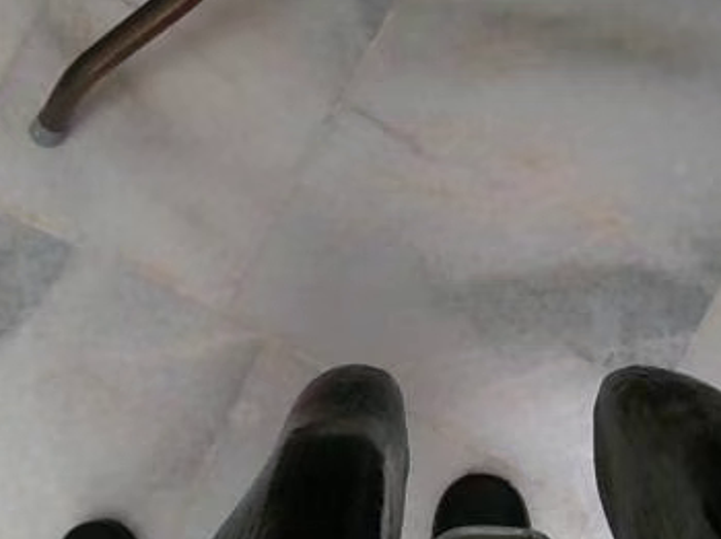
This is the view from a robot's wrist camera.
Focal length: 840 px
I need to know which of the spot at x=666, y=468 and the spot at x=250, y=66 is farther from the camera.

spot at x=250, y=66

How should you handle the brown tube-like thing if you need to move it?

Grip it gently around its shaft and move it slowly, since the rest of it is out of view and may be attached to something heavier.

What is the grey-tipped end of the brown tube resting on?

The floor

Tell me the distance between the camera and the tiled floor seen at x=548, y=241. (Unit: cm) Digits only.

63.2

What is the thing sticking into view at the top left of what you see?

A bent brown tube, perhaps a furniture leg

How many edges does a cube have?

Twelve

